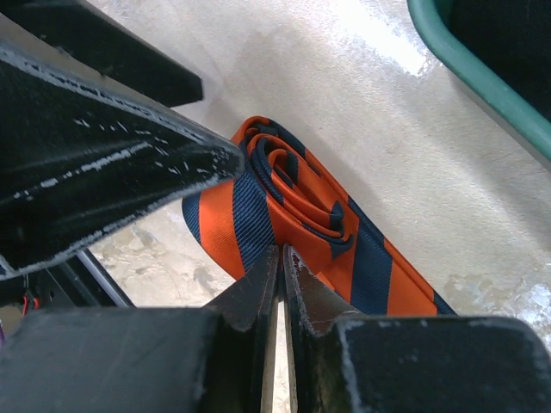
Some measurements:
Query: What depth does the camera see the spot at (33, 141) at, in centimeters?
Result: 9.0 centimeters.
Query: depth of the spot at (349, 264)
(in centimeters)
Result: 16.6 centimeters.
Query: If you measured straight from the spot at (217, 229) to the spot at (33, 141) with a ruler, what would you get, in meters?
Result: 0.074 meters.
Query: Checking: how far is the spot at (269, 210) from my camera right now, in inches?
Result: 5.5 inches.
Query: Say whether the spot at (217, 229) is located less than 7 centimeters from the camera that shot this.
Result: Nope.
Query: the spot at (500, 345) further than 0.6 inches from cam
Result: Yep.
